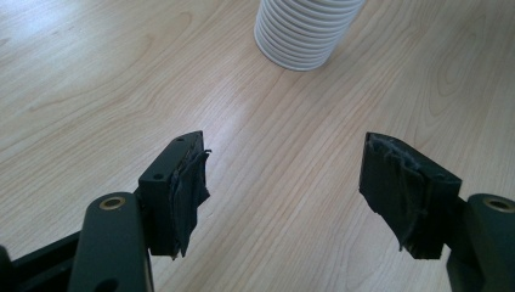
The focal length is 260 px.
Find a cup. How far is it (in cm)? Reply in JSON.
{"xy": [301, 27], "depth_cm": 18.7}
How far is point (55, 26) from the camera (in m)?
0.20
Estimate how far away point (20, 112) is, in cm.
16.4
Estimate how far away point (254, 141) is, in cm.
18.8
